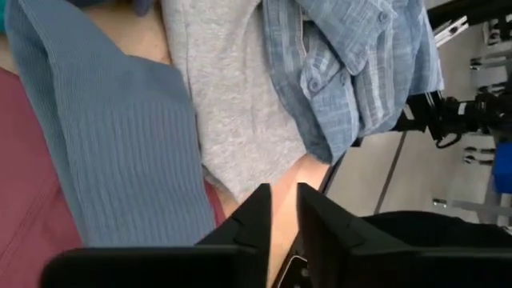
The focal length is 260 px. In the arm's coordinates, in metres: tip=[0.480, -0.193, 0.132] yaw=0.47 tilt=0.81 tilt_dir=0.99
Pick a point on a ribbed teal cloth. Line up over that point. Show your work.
Ribbed teal cloth: at (113, 107)
Going straight down, the gripper lands at: (178, 175)
Gap right in the image ~ -0.043 m
Gap up in the image ~ 0.044 m
Image right, in the arm's axes = (cos(yaw), sin(yaw)) = (cos(0.47), sin(0.47)) = (0.892, 0.453)
Image up, in the arm's axes = (-sin(yaw), cos(yaw)) = (-0.453, 0.892)
Move = gap right * image right + gap up * image up = -0.043 * (0.892, 0.453) + 0.044 * (-0.453, 0.892) = (-0.058, 0.020) m
New position = tip + move = (0.480, -0.193) + (-0.058, 0.020) = (0.422, -0.173) m
Length of the move = sqrt((-0.058)**2 + 0.020**2) = 0.061 m
Lined up to begin with (within 0.02 m)? 0.061 >= 0.02, so no
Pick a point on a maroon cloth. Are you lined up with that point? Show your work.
Maroon cloth: at (38, 228)
Going straight down, the gripper lands at: (178, 175)
Gap right in the image ~ -0.076 m
Gap up in the image ~ -0.025 m
Image right, in the arm's axes = (cos(yaw), sin(yaw)) = (cos(0.47), sin(0.47)) = (0.892, 0.453)
Image up, in the arm's axes = (-sin(yaw), cos(yaw)) = (-0.453, 0.892)
Move = gap right * image right + gap up * image up = -0.076 * (0.892, 0.453) + (-0.025) * (-0.453, 0.892) = (-0.056, -0.057) m
New position = tip + move = (0.480, -0.193) + (-0.056, -0.057) = (0.424, -0.250) m
Length of the move = sqrt((-0.056)**2 + (-0.057)**2) = 0.080 m
Lined up (within 0.02 m)? 0.080 >= 0.02, so no
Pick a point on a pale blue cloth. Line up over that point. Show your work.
Pale blue cloth: at (353, 50)
Going straight down, the gripper lands at: (178, 175)
Gap right in the image ~ 0.153 m
Gap up in the image ~ 0.115 m
Image right, in the arm's axes = (cos(yaw), sin(yaw)) = (cos(0.47), sin(0.47)) = (0.892, 0.453)
Image up, in the arm's axes = (-sin(yaw), cos(yaw)) = (-0.453, 0.892)
Move = gap right * image right + gap up * image up = 0.153 * (0.892, 0.453) + 0.115 * (-0.453, 0.892) = (0.084, 0.172) m
New position = tip + move = (0.480, -0.193) + (0.084, 0.172) = (0.564, -0.021) m
Length of the move = sqrt(0.084**2 + 0.172**2) = 0.191 m
Lined up to begin with (within 0.02 m)? 0.191 >= 0.02, so no
